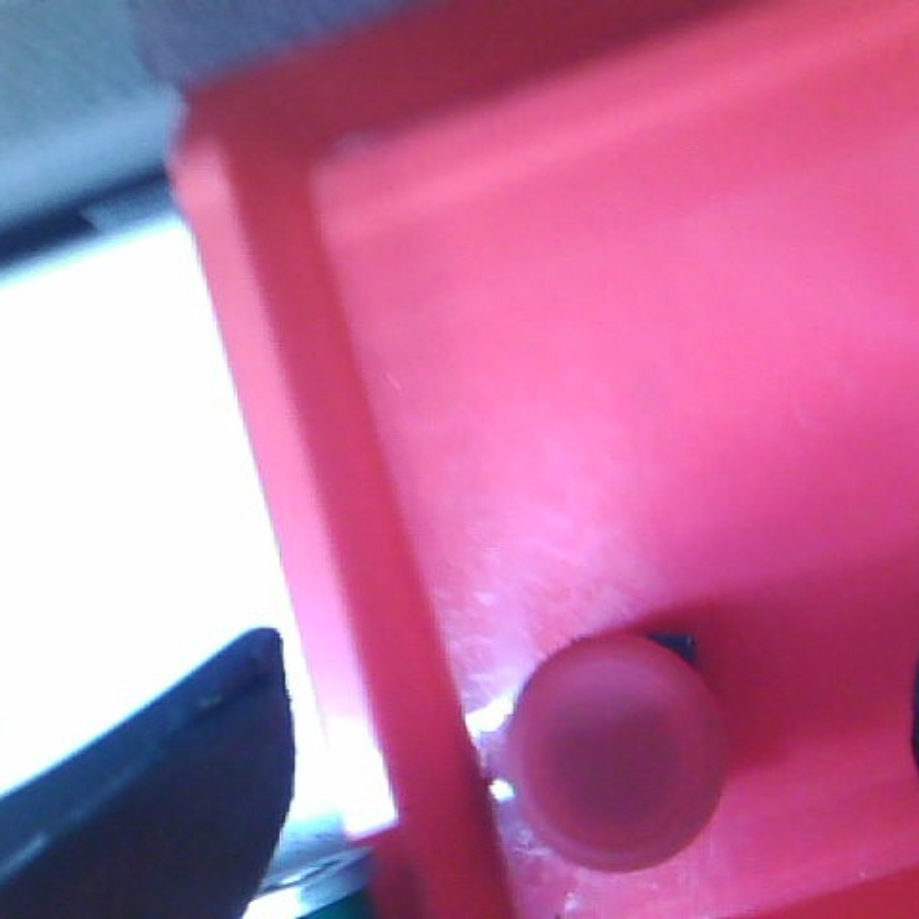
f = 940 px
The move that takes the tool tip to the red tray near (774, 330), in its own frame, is 4.1 cm right, 1.1 cm up and 14.2 cm forward.
